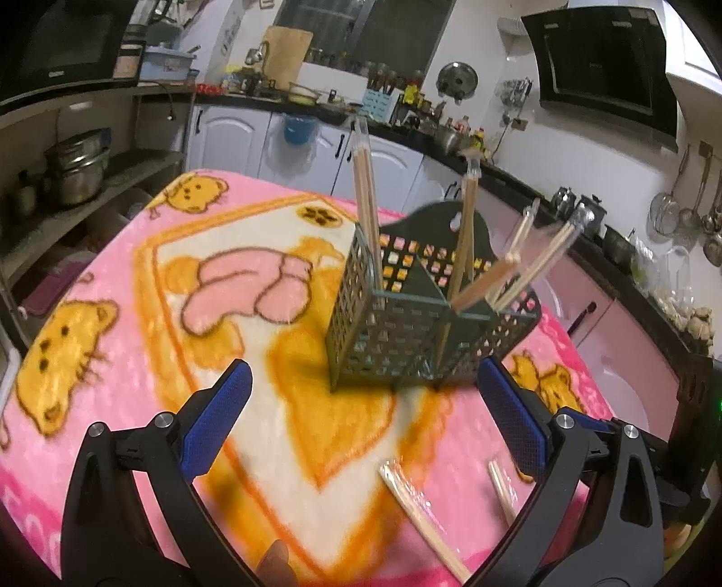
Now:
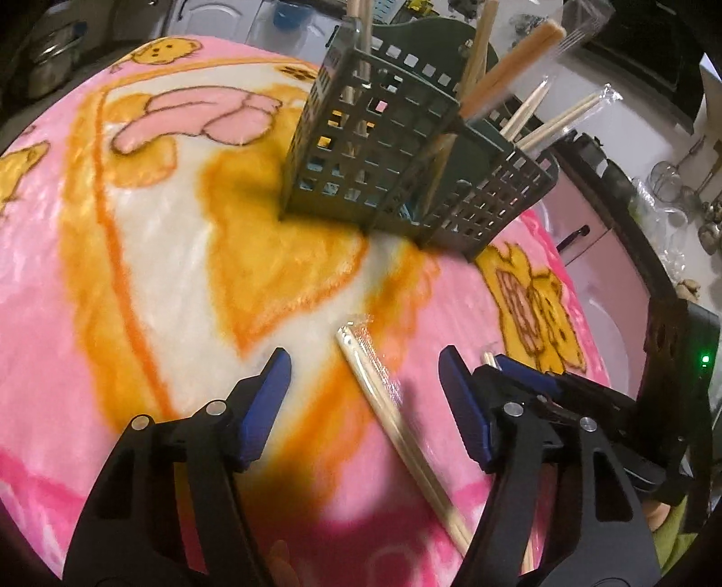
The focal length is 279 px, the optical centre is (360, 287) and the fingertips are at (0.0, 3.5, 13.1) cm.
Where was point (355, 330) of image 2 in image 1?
[391, 467]
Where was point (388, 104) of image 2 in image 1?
[400, 317]
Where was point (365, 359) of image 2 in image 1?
[399, 483]
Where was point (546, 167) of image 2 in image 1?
[530, 308]
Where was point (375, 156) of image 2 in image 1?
[395, 348]
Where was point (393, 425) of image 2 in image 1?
[419, 521]
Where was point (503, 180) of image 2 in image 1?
[494, 333]
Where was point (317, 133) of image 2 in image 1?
[353, 343]
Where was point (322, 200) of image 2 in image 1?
[360, 377]
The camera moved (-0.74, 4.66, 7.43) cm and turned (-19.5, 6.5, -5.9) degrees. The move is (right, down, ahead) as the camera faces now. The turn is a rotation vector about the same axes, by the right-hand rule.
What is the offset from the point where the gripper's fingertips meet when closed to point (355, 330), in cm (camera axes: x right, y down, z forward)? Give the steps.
Same point in image 1: (391, 467)
Lens distortion: too large to triangulate
Depth ~ 14.1 cm
Right of the camera = (x - centre x) * depth / focal length = (355 - 360) * 14.1 / 279 = -0.3 cm
Down from the camera = (y - centre y) * depth / focal length = (330 - 287) * 14.1 / 279 = 2.2 cm
Offset = (right, down, depth) - fingertips = (-0.3, 2.2, 14.1) - (0.0, 3.5, 13.1) = (-0.3, -1.3, 1.0) cm
Between the fingers? maybe
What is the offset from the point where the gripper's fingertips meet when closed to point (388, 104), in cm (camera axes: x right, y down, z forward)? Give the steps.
Same point in image 1: (400, 317)
Lens distortion: too large to triangulate
Depth ~ 11.3 cm
Right of the camera ~ 1.4 cm
Down from the camera ~ -8.9 cm
Offset = (right, down, depth) - fingertips = (1.4, -8.9, 11.3) - (0.0, 3.5, 13.1) = (1.4, -12.4, -1.8) cm
Between the fingers? no
